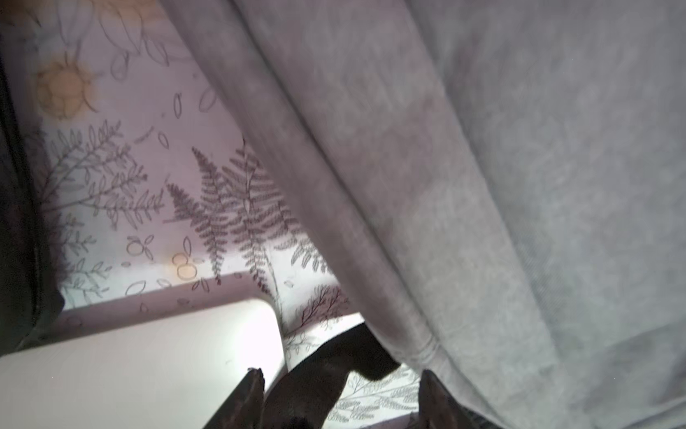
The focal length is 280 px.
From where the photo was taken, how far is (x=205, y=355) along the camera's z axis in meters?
0.14

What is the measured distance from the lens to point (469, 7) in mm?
74

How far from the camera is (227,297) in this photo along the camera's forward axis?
13.5cm

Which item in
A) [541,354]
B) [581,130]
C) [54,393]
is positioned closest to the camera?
[581,130]

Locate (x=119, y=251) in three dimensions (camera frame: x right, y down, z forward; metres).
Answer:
(-0.099, 0.015, 0.122)

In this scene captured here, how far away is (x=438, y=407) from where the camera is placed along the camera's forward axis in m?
0.07

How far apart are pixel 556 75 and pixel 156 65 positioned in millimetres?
140

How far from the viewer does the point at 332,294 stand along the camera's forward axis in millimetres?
144

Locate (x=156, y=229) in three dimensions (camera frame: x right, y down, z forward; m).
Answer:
(-0.083, 0.006, 0.123)

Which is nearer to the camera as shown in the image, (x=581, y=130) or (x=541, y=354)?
(x=581, y=130)

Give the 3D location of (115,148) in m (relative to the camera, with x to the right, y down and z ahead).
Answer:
(-0.094, -0.025, 0.115)

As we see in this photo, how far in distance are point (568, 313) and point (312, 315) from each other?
111 millimetres

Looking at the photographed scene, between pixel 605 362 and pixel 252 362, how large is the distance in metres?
0.16

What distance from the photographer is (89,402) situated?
0.13 m

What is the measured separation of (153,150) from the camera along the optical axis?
117mm

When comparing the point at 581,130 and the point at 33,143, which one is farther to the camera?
the point at 33,143

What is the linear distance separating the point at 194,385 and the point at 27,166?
113mm

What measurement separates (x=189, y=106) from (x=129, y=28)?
1.25 inches

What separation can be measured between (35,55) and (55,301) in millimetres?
89

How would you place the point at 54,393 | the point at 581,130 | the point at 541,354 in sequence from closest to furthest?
1. the point at 581,130
2. the point at 541,354
3. the point at 54,393

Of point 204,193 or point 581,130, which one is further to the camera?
point 204,193

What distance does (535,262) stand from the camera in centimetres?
9.6

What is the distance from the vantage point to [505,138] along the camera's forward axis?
0.08 meters
